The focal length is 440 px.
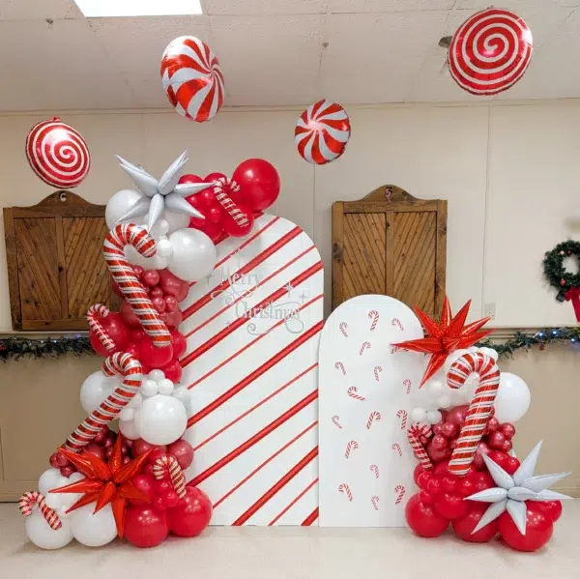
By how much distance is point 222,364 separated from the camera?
2.70 m

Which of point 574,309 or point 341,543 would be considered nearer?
point 341,543

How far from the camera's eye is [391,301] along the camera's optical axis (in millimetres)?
2658

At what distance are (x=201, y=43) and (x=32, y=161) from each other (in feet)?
3.84

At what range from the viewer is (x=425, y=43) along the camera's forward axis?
243 centimetres

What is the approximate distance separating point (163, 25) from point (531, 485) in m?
3.08

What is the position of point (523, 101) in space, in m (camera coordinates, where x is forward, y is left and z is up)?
(3.12, -1.65, 1.33)

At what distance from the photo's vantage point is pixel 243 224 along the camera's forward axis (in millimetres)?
2510

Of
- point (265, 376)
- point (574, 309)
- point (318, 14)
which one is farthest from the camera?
point (574, 309)

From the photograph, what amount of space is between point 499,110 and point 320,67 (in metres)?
1.40

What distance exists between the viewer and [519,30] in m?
1.83

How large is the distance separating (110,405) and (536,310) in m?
2.93

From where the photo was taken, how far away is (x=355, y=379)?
2.67 metres

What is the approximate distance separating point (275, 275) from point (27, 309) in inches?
72.2

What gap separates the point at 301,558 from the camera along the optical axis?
2.38 meters

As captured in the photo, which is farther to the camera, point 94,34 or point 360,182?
point 360,182

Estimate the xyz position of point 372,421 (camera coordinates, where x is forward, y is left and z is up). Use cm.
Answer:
(266, -50, -80)

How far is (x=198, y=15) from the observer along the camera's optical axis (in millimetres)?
2182

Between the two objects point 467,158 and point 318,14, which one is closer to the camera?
point 318,14

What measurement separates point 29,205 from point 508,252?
11.5 feet

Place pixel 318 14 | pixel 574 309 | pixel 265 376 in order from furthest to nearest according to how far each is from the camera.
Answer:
pixel 574 309 → pixel 265 376 → pixel 318 14

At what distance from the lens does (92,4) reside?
6.87 ft

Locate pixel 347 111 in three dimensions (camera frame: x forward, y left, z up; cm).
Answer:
(316, -41, 127)
